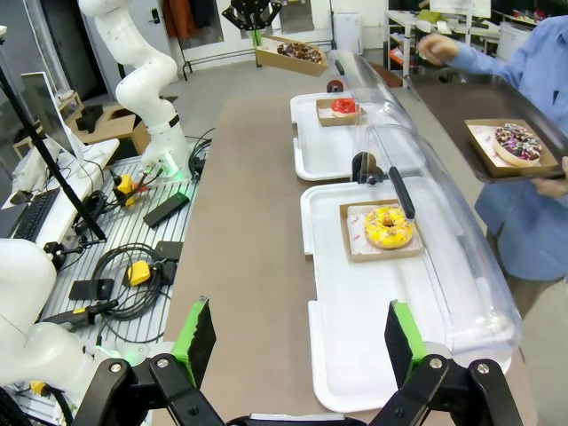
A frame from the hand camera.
How far away does the point at [408, 61] sit from the point where this was shot? -> 2.86 metres
Range to the point at [445, 31]? -> 2.46 metres
Camera-to-point at [407, 16] range? -> 2.83 metres
